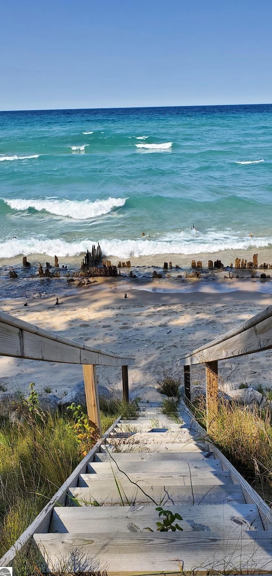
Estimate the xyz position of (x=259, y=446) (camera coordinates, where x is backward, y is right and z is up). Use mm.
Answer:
(-2582, 798, -1024)

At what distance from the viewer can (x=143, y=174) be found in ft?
88.9

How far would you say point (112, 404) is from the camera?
5.01m

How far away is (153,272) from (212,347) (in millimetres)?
9005

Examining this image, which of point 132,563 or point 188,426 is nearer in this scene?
point 132,563

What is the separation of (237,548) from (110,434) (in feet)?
6.47

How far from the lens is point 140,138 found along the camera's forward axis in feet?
131

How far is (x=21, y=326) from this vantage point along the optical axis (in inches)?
66.7

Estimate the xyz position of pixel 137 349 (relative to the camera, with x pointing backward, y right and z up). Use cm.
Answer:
(-733, 2, -113)

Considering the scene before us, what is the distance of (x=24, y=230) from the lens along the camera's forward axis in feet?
59.3

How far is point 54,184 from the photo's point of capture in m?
25.6

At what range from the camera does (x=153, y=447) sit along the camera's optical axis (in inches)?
123

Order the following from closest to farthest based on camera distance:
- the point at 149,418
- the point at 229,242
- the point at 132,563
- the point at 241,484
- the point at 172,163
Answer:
the point at 132,563 < the point at 241,484 < the point at 149,418 < the point at 229,242 < the point at 172,163

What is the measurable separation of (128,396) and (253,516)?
3720 mm

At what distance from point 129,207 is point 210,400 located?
696 inches

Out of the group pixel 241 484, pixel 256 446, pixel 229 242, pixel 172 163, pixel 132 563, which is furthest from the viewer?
pixel 172 163

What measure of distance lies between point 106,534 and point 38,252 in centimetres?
1439

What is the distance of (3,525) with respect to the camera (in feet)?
6.55

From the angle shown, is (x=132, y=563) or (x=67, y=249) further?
(x=67, y=249)

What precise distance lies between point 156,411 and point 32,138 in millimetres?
41682

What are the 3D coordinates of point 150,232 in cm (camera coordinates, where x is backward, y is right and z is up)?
(-1683, 60, 234)

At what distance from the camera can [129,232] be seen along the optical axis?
55.6 ft

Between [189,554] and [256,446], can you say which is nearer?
[189,554]
